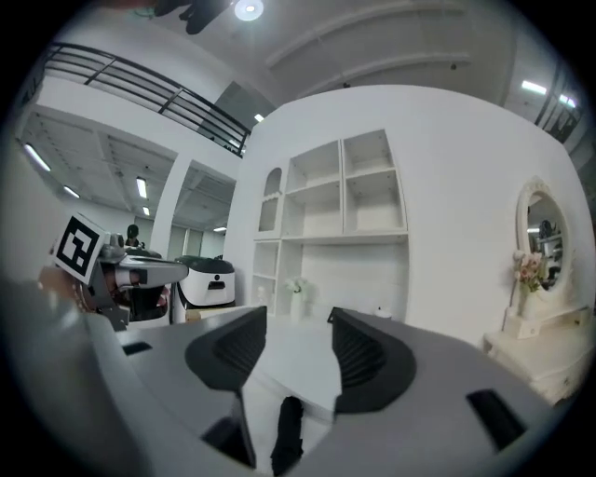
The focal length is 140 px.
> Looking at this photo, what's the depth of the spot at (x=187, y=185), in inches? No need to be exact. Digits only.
92
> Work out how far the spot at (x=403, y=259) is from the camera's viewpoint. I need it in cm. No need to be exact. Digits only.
67
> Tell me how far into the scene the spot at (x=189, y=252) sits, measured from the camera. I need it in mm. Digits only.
5434
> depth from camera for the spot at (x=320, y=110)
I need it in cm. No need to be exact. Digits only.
127
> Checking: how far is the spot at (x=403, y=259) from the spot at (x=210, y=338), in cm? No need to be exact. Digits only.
87
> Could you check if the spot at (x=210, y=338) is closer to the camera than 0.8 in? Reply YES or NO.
NO
